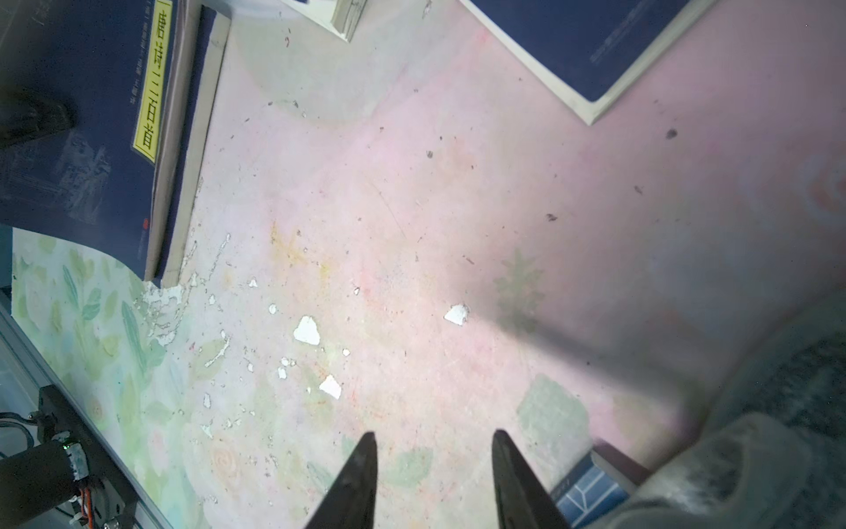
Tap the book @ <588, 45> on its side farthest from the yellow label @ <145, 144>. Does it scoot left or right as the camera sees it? left
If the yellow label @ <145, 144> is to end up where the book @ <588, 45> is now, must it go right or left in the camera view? right
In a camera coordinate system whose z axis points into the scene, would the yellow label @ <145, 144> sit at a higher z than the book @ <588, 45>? yes
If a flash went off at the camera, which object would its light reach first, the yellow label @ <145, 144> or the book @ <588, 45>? the book
